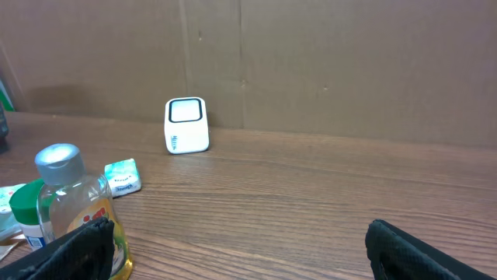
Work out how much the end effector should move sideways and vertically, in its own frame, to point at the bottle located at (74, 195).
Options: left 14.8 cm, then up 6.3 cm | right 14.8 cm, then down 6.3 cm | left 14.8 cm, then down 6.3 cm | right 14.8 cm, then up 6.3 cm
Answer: left 14.8 cm, then down 6.3 cm
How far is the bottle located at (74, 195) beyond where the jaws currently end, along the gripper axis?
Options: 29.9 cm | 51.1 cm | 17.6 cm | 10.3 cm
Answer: 10.3 cm
